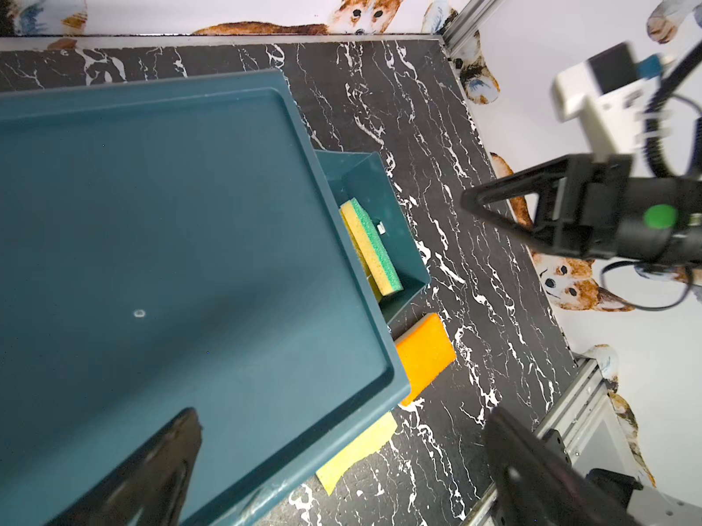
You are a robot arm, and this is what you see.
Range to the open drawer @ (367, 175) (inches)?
It's about 15.8 in away.
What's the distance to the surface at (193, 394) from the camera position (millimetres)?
118 mm, roughly.
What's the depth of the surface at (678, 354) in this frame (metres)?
The camera is 0.533 m from the surface at (678, 354).
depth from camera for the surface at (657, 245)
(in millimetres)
The camera is 198 mm from the surface at (657, 245).
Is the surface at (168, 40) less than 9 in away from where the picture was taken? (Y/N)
N
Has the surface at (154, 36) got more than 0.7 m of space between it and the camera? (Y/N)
N
